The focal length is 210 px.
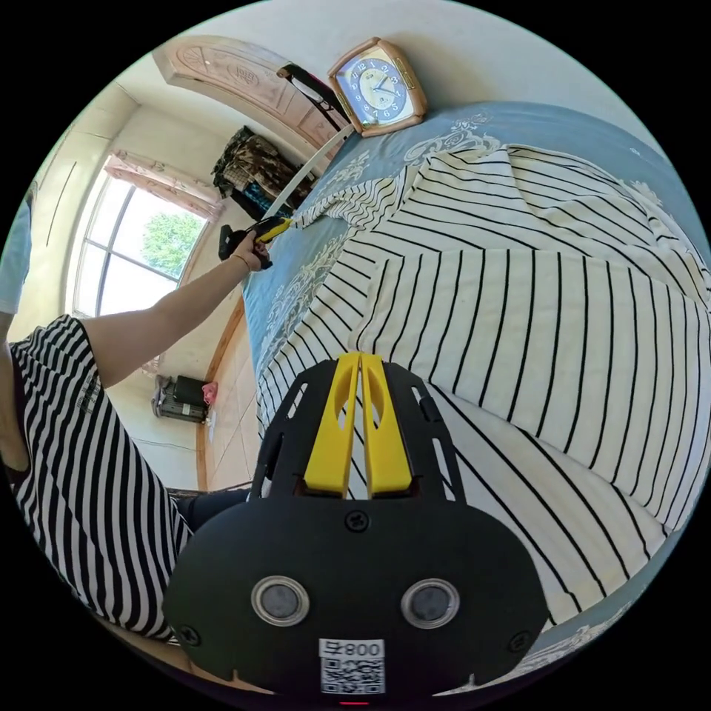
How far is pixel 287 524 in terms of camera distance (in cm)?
4.2

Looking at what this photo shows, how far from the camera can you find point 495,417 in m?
0.153

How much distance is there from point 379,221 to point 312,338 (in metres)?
0.253

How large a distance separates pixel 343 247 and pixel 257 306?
1.436ft

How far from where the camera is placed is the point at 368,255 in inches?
12.85

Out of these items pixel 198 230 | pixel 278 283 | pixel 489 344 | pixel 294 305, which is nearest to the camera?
pixel 489 344

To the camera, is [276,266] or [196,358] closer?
[276,266]

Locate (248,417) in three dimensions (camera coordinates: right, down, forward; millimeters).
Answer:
(-1183, 593, 1994)

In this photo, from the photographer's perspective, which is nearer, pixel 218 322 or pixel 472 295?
pixel 472 295

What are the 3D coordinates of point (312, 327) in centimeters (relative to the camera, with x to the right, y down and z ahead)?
(-8.7, -6.4, 37.8)

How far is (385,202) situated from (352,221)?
0.087m

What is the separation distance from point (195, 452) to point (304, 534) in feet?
14.494

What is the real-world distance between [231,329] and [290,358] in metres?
3.696

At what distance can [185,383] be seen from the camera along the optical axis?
316.0 centimetres

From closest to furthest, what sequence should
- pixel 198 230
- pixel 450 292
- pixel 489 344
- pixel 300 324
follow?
pixel 489 344 < pixel 450 292 < pixel 300 324 < pixel 198 230

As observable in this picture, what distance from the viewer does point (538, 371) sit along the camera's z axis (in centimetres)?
13.5

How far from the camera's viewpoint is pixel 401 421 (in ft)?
0.258

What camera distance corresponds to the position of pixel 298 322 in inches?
16.92

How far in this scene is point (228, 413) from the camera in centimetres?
248.6

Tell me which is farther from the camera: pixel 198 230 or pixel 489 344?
pixel 198 230

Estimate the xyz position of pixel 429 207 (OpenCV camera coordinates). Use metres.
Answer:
(0.113, -0.243, 0.262)

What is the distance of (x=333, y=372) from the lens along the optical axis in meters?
0.101

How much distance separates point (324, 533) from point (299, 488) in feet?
0.066
